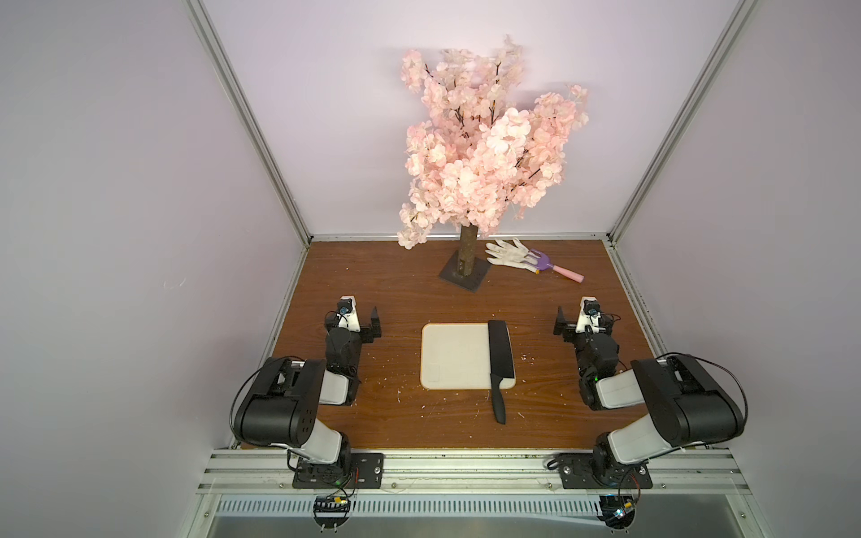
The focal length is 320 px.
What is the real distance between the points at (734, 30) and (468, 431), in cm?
111.6
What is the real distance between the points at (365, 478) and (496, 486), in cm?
29.9
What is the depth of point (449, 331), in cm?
98.2
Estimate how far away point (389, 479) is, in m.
0.742
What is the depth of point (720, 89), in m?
0.821
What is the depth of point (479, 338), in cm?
96.0
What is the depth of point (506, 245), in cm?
120.1
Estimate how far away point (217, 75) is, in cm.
80.7
